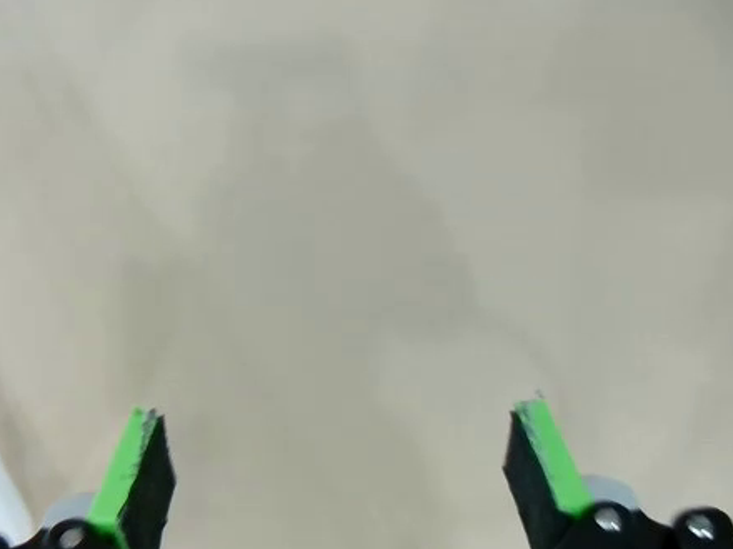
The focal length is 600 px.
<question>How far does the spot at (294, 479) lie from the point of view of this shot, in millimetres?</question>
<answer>266</answer>
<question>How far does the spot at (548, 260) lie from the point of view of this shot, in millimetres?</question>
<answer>267</answer>
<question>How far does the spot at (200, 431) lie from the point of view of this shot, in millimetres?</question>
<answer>269</answer>
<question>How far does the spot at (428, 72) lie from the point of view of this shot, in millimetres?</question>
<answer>275</answer>
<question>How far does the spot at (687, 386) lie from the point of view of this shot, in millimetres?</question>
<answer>261</answer>
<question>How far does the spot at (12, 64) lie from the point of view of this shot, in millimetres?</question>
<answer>288</answer>
